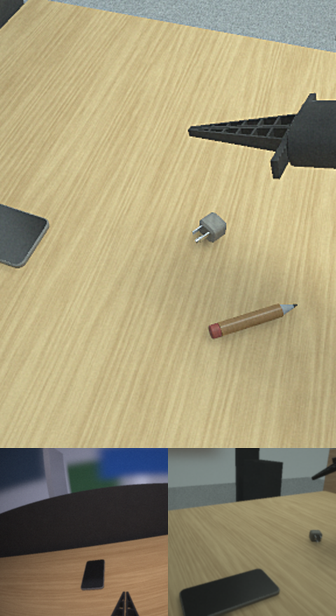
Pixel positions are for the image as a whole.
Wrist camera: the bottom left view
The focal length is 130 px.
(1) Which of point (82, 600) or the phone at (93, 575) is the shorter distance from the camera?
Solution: Point (82, 600)
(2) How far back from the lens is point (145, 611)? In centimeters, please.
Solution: 23.6 centimeters
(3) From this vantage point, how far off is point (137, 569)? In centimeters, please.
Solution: 39.0 centimeters
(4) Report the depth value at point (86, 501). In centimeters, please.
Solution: 57.6 centimeters
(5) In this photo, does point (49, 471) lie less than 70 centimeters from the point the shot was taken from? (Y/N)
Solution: N
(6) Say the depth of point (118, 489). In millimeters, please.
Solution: 533 millimeters
